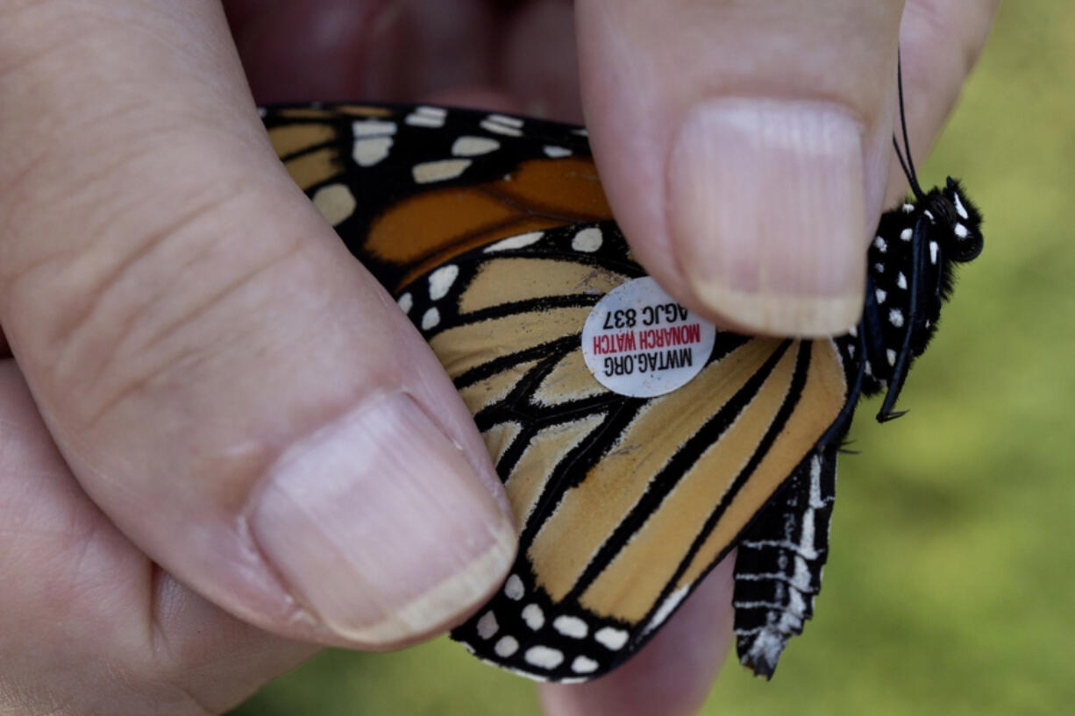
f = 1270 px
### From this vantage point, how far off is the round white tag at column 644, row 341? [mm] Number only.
88

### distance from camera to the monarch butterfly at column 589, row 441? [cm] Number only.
8.6

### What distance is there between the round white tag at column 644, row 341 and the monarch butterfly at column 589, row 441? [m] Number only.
0.008

